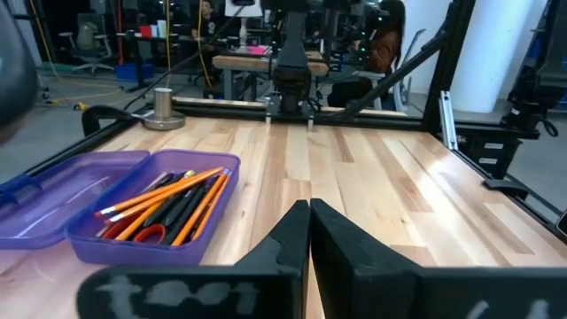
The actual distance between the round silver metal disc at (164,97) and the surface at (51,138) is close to 264.8 centimetres.
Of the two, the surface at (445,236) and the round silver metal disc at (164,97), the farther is the round silver metal disc at (164,97).
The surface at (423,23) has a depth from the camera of 357.6 centimetres.
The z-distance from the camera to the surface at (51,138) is 254.5 centimetres.
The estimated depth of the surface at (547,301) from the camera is 3.8 centimetres.
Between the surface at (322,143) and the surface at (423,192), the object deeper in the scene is the surface at (322,143).
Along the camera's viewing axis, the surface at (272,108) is 76.2 centimetres out.
